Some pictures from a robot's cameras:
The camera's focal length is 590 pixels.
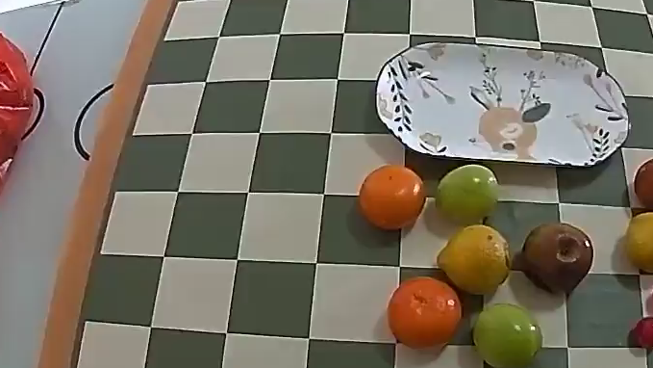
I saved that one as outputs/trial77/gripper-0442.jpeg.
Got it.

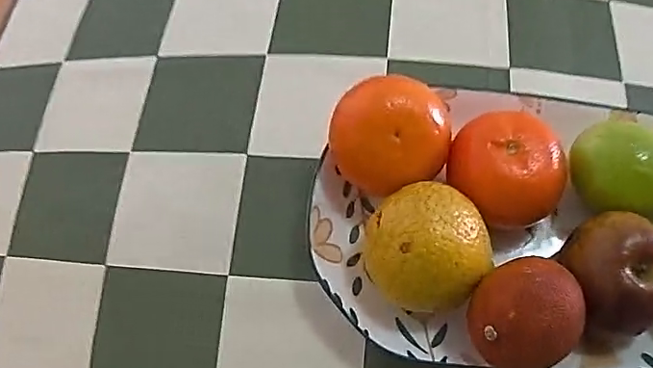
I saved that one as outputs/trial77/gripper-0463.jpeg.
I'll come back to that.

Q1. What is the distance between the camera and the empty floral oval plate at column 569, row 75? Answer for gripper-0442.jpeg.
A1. 62.0 cm

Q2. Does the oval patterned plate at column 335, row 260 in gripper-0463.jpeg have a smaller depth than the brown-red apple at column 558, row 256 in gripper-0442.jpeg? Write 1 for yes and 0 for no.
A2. 1

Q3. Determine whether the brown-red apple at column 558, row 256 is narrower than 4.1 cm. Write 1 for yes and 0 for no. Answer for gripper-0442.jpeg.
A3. 0

